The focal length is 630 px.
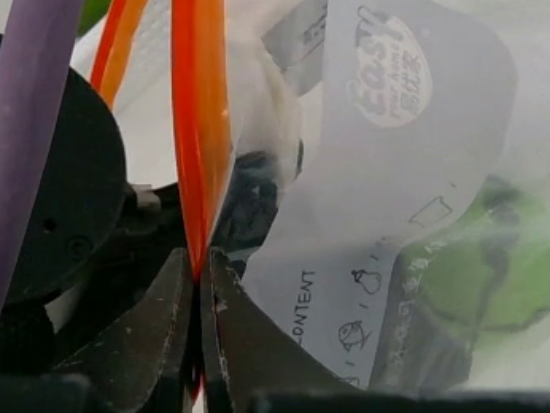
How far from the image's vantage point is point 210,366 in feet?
0.273

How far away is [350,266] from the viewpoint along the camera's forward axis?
0.577ft

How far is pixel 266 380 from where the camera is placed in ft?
0.253

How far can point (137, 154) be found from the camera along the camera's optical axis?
475 millimetres

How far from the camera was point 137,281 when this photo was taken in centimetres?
17.7

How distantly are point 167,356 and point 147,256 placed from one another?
9.8 centimetres

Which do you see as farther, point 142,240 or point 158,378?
point 142,240

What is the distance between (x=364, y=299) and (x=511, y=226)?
0.613 ft

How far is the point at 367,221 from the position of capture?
178 millimetres

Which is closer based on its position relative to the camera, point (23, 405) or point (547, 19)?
point (23, 405)

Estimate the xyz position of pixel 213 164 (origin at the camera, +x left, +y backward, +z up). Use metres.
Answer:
(0.013, -0.131, 0.009)

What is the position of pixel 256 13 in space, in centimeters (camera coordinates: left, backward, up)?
(0.5, -16.2, 5.1)

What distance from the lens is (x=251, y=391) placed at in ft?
0.238

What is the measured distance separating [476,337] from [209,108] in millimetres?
248

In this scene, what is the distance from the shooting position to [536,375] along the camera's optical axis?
1.057 ft

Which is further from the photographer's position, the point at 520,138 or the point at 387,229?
the point at 520,138

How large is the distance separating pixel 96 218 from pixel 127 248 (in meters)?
0.069

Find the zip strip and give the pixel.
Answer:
[204, 27]
